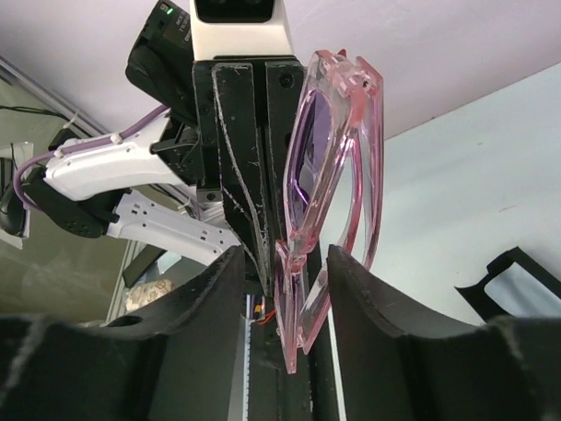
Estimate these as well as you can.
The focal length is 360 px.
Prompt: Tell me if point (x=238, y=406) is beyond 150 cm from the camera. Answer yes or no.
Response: No

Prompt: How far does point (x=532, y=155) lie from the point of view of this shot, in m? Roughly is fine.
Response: 0.56

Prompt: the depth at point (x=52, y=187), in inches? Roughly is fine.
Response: 17

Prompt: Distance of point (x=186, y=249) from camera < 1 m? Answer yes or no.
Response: Yes

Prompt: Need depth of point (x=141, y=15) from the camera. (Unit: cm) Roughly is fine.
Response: 58

